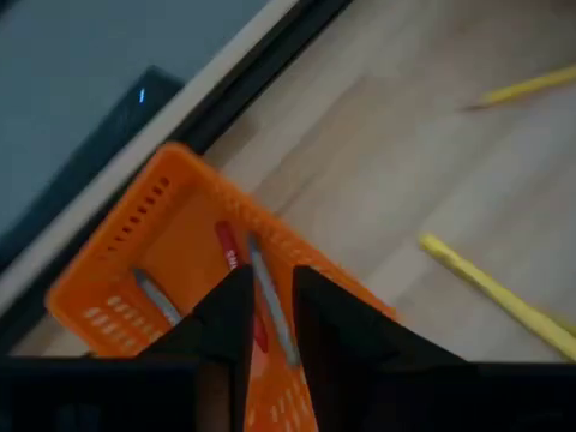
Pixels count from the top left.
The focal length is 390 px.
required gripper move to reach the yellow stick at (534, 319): Right: 160 mm, then down: 77 mm, then forward: 96 mm.
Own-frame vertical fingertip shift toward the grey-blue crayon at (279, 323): Down.
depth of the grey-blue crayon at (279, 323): 240 mm.
